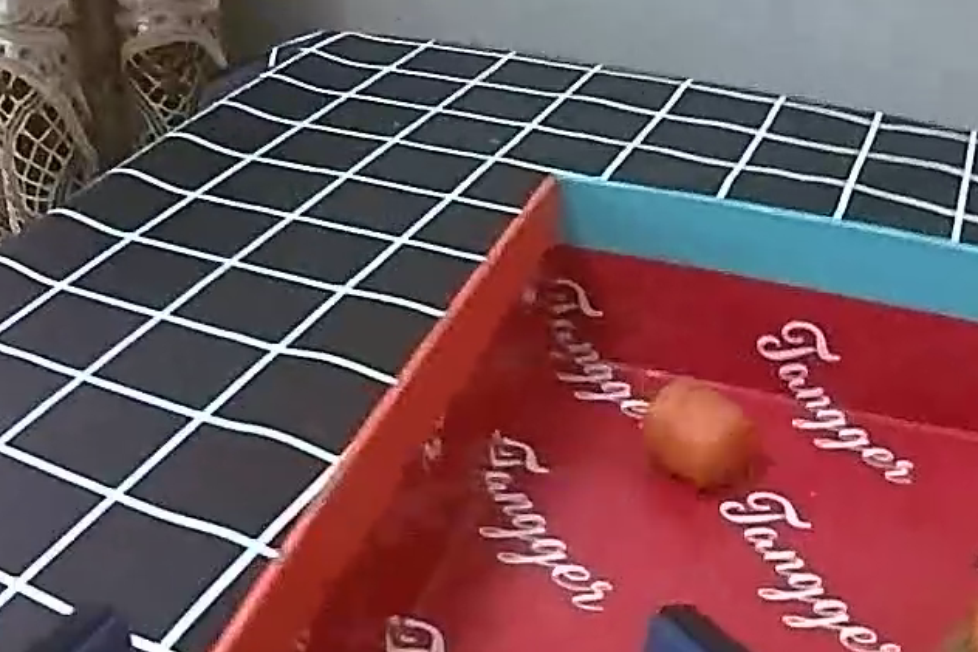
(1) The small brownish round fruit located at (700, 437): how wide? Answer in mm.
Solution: 29 mm
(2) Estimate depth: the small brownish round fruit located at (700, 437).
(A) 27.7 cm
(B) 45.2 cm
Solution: A
